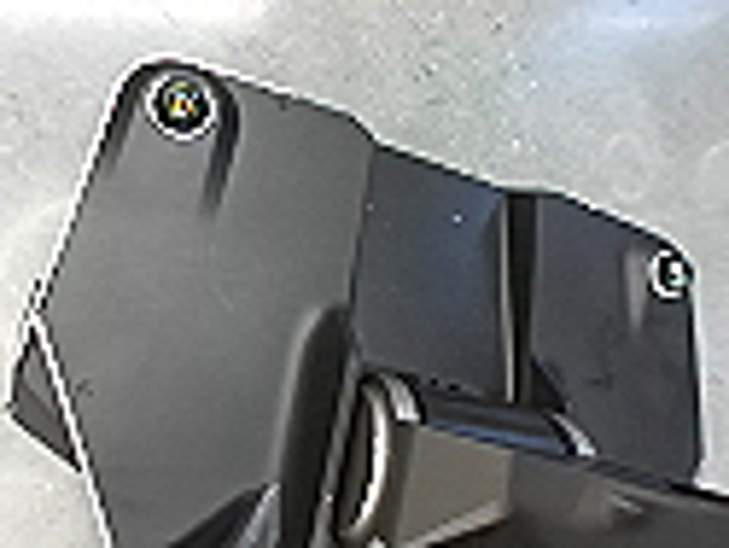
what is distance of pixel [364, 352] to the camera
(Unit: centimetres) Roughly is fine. 47
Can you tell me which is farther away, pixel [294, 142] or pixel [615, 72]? pixel [615, 72]
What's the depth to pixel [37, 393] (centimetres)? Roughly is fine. 36
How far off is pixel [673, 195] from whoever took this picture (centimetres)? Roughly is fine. 106
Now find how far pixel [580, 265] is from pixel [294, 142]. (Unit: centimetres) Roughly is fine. 33
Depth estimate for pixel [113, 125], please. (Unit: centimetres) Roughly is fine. 41
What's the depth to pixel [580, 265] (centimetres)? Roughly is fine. 57
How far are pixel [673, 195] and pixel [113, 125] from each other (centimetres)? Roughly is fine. 103
